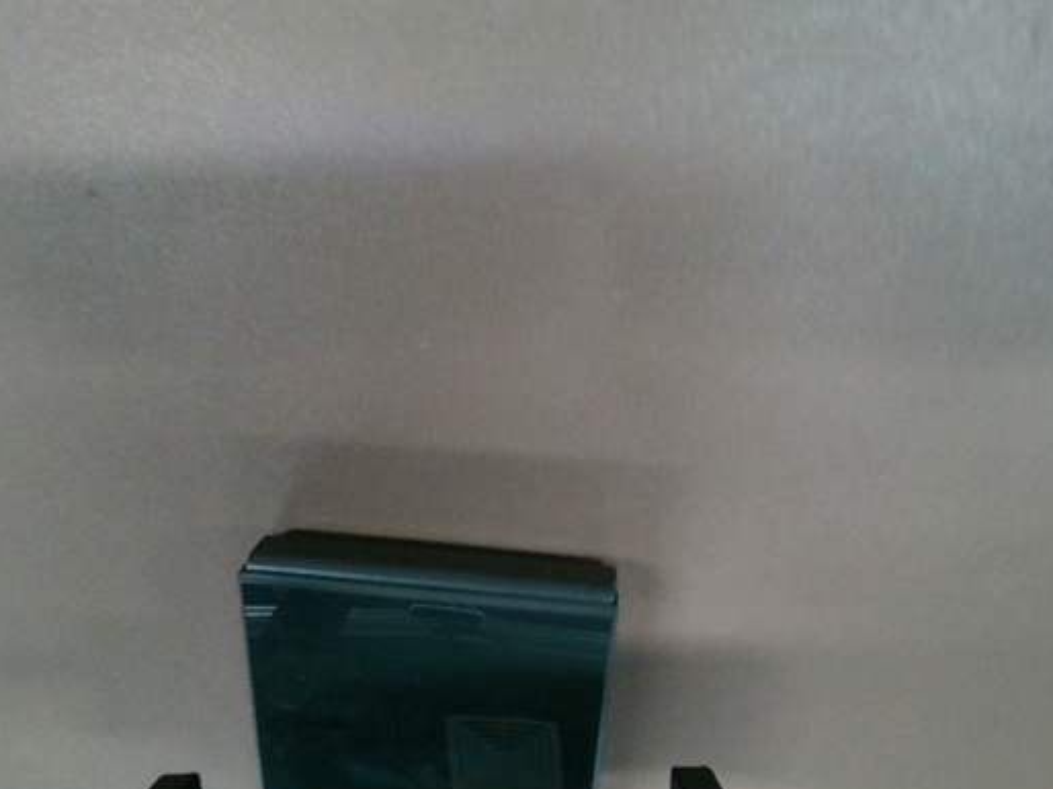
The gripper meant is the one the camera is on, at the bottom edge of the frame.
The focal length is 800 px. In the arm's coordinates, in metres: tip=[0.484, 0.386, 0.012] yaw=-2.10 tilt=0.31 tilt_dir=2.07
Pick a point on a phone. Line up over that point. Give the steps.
Phone: pixel (433, 716)
Spot straight below the gripper: (438, 783)
Gap right in the picture ≈ 0.001 m
Gap up in the picture ≈ 0.020 m
Picture right, in the arm's axes = (cos(yaw), sin(yaw)) = (cos(-2.10), sin(-2.10)) = (-0.505, -0.863)
Picture up, in the arm's axes = (-sin(yaw), cos(yaw)) = (0.863, -0.505)
Move = gap right * picture right + gap up * picture up = 0.001 * (-0.505, -0.863) + 0.020 * (0.863, -0.505) = (0.017, -0.011) m
Target = tip + move = (0.484, 0.386) + (0.017, -0.011) = (0.501, 0.375) m
Distance to move = sqrt(0.017^2 + (-0.011)^2) = 0.02025 m
Lined up before moving (within 0.02 m)? 0.02025 >= 0.02, so no
